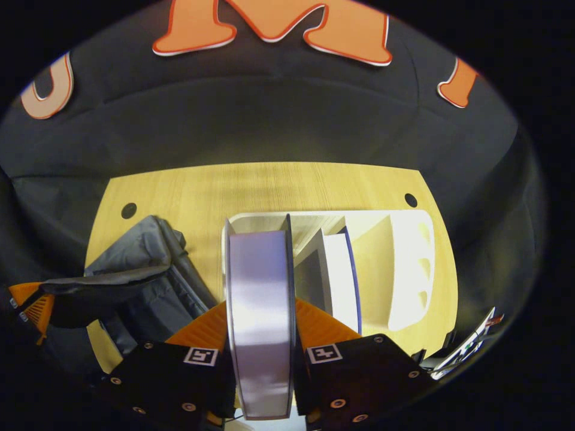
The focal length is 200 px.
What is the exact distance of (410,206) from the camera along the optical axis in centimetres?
52.4

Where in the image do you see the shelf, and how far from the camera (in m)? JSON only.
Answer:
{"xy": [412, 275], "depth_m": 0.269}

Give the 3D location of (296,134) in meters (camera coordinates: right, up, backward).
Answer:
(0.026, 0.210, -0.404)

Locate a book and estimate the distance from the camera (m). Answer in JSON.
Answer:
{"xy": [259, 311], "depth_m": 0.096}

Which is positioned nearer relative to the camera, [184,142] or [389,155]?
[184,142]

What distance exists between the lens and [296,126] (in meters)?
0.375

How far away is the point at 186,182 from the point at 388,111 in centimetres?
55.9

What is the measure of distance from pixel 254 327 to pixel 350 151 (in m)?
0.512

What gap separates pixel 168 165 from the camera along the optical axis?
0.449m

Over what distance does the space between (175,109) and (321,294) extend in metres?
0.418

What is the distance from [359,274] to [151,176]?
63.0cm

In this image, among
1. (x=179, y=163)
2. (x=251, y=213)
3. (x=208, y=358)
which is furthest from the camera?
(x=179, y=163)

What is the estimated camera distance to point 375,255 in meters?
0.312

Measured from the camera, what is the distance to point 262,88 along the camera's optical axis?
265 mm

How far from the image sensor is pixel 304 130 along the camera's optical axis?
1.287 feet

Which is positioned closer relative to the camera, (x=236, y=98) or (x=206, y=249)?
(x=236, y=98)

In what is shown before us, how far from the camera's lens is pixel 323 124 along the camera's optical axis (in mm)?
377

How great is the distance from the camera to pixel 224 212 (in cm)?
44.7

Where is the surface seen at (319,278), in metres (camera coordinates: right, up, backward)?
(0.037, -0.077, -0.199)
